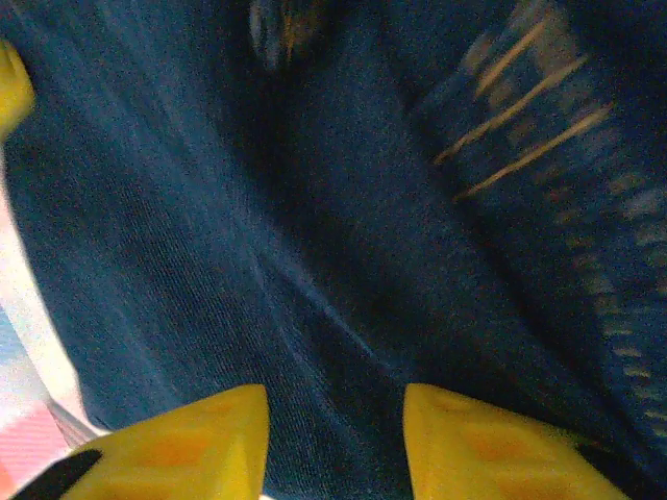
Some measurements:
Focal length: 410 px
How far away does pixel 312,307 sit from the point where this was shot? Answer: Roughly 3.9 inches.
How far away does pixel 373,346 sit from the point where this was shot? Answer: Roughly 3.6 inches.
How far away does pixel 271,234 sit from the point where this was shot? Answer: Roughly 3.7 inches.
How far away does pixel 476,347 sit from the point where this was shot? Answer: Roughly 3.0 inches.
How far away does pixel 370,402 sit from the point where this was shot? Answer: Roughly 3.9 inches.
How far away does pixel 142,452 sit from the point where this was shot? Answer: Roughly 2.6 inches.
